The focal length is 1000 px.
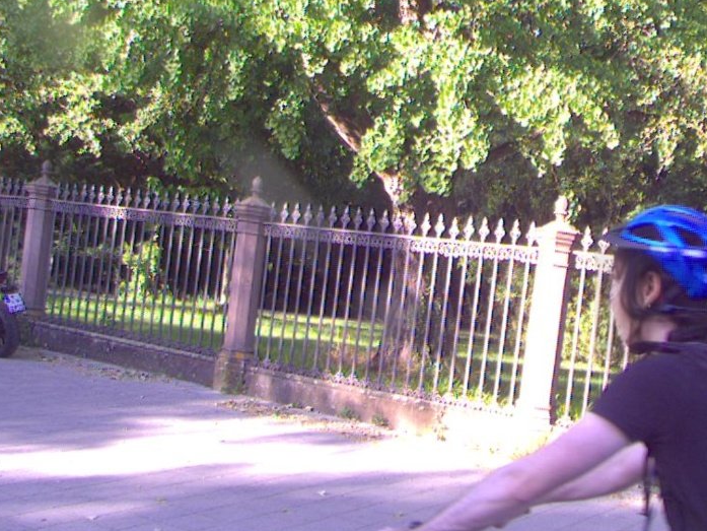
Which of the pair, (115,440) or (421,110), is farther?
(421,110)

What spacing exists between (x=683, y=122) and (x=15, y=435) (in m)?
6.49

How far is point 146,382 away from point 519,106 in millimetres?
4976

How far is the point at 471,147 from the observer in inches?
364

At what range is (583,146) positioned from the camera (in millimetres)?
14167

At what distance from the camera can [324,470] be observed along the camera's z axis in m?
7.67

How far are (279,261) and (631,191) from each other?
15.8 meters

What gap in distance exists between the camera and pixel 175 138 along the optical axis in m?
31.8

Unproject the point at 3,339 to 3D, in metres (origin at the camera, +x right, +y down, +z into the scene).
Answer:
(-3.84, 0.81, 11.87)

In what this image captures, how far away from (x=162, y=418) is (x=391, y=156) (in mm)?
3254

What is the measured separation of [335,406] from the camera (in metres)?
9.97

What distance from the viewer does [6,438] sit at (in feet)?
26.4

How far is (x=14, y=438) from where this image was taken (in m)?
8.03

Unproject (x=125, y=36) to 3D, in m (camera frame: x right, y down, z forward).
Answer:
(-2.32, -2.29, 11.13)

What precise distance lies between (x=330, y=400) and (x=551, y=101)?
139 inches

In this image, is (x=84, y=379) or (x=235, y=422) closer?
(x=235, y=422)

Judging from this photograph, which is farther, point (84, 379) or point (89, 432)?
point (84, 379)

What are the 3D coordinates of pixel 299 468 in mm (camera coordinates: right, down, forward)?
(-389, 1495, 7728)

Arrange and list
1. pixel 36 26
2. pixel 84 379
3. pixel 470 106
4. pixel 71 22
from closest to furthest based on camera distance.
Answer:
1. pixel 470 106
2. pixel 84 379
3. pixel 71 22
4. pixel 36 26

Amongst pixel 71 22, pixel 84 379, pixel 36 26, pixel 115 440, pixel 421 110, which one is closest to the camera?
pixel 115 440

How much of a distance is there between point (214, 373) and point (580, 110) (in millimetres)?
4787

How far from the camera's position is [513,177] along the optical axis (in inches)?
941

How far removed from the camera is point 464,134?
8677 millimetres
